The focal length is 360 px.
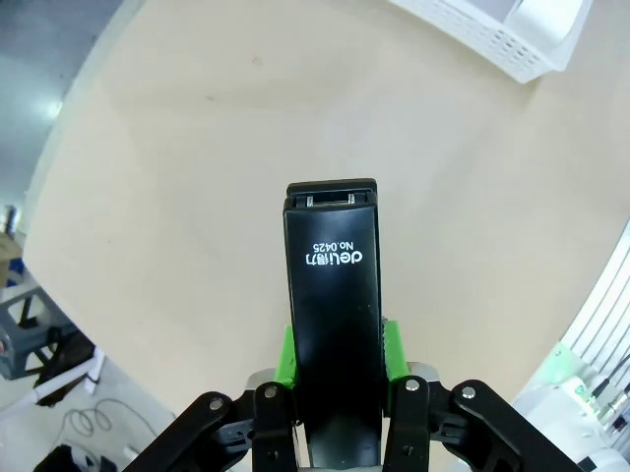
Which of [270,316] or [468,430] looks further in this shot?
[270,316]

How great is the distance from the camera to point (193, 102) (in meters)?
0.333

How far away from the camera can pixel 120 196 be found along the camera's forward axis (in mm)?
329

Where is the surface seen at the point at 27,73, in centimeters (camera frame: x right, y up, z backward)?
(-135.4, 82.5, -119.8)

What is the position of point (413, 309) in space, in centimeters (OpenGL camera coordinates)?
(10.2, -6.3, -32.9)

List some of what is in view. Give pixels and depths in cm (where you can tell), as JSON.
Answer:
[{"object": "stapler", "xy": [333, 295], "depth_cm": 11.6}, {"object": "basket", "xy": [492, 35]}]

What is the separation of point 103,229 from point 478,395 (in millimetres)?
356

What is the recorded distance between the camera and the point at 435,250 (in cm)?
33.1

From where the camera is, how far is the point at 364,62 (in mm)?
318

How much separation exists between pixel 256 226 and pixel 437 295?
186mm

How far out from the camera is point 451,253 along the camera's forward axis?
0.331 m

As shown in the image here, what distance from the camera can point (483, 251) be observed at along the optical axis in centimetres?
32.9

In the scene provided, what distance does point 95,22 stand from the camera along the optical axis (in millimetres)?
1209

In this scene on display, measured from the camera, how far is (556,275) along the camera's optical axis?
0.314 m

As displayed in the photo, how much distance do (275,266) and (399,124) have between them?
18.2 cm

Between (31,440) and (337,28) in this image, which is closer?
(337,28)

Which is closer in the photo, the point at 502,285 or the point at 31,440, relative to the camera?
the point at 502,285

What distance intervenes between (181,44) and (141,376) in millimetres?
357
